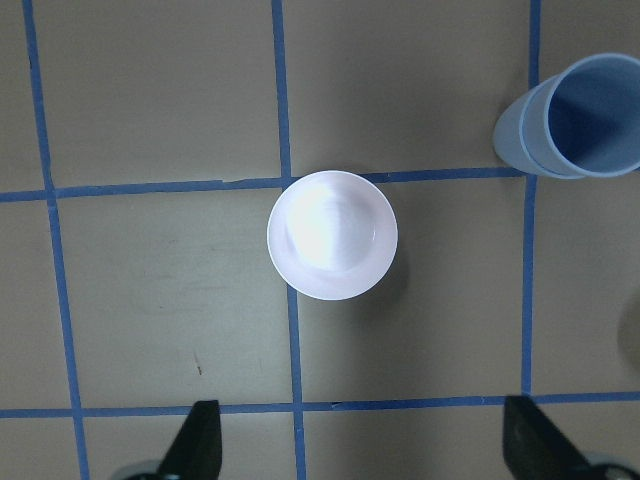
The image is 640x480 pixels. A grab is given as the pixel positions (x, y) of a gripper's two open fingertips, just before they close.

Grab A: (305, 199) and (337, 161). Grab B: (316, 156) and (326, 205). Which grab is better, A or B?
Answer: B

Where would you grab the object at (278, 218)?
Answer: [[366, 234], [404, 236]]

